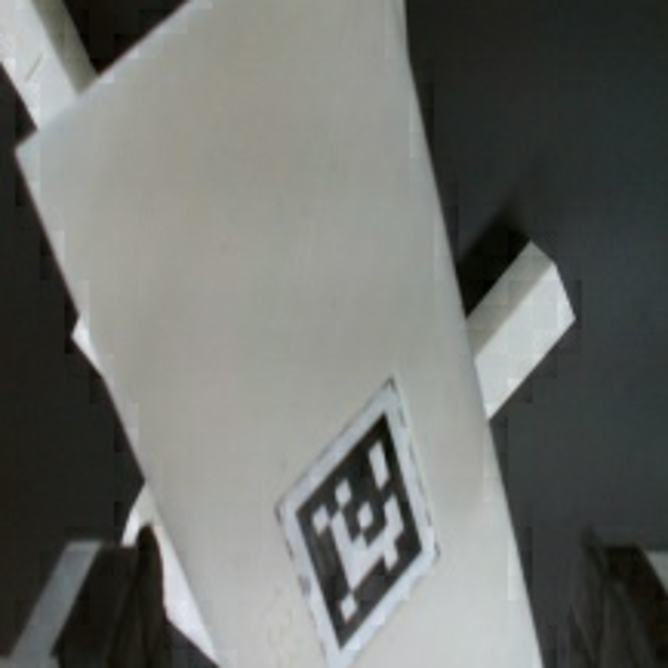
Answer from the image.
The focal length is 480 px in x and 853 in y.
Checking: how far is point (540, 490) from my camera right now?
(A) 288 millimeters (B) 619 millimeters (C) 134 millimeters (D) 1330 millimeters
A
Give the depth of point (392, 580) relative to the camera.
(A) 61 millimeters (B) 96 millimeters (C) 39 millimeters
B
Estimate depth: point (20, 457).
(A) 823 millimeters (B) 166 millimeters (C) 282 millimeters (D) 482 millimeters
C
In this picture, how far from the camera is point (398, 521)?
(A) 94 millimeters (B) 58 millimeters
A
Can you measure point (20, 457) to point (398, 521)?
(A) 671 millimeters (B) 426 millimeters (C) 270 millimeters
C
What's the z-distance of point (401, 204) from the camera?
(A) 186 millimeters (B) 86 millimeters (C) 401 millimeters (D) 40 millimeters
B
